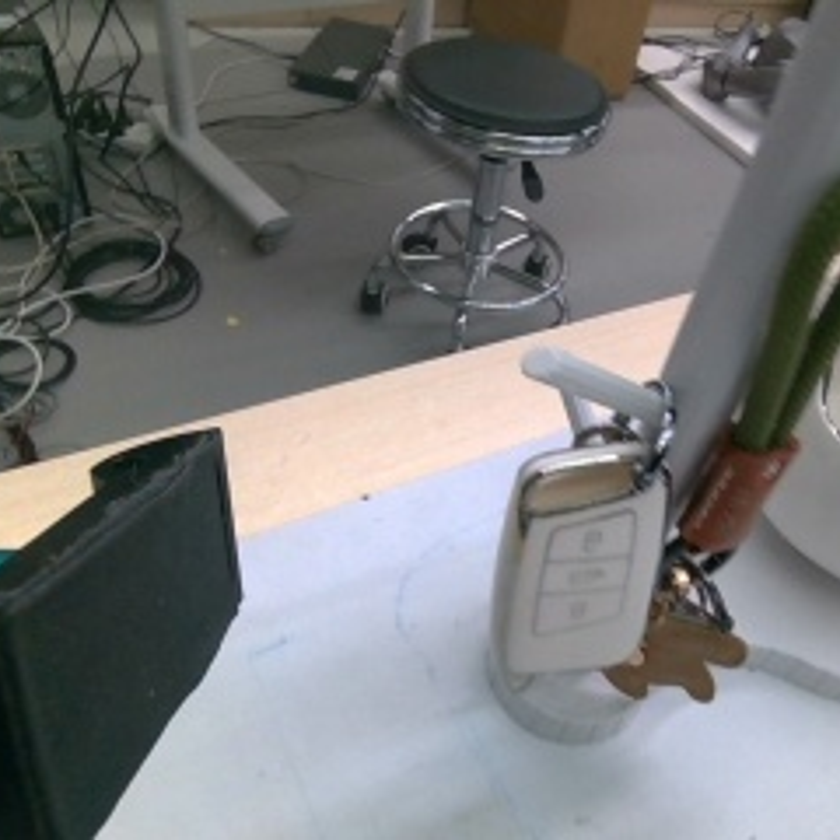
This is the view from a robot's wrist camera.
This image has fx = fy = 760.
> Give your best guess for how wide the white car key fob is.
37 mm
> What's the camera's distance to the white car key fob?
169 mm
